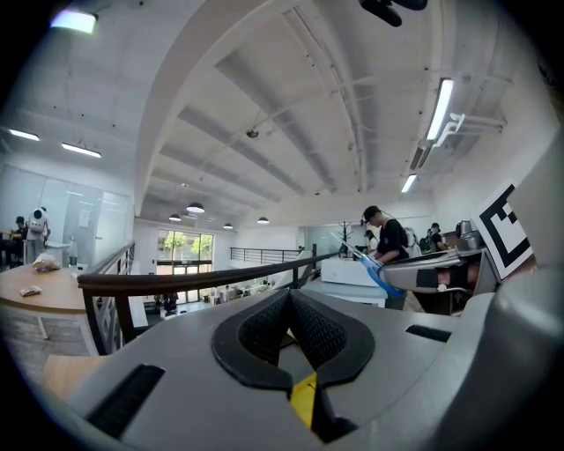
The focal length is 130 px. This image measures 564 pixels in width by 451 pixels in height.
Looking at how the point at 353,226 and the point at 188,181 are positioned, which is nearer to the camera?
the point at 188,181

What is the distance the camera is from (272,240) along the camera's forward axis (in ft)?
20.973

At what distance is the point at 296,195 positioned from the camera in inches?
236.36

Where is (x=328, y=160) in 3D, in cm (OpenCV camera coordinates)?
(124.3, -184.2, 349.3)

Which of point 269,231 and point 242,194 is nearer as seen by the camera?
point 242,194

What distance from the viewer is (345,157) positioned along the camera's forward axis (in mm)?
3215

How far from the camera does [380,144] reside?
2.403 m

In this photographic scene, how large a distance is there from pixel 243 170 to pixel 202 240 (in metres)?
4.565

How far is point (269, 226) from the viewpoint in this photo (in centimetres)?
650.8

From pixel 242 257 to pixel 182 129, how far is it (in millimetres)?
6065

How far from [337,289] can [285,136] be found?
2900 millimetres

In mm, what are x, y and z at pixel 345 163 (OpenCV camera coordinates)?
(1759, -1804, 3495)

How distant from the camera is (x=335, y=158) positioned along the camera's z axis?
337.3 centimetres

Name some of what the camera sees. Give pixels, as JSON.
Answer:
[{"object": "scissors", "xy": [380, 277]}]

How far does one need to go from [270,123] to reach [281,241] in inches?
191.99

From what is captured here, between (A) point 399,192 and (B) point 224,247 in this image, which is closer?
(A) point 399,192

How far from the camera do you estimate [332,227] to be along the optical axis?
18.187 ft

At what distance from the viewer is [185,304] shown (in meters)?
4.617
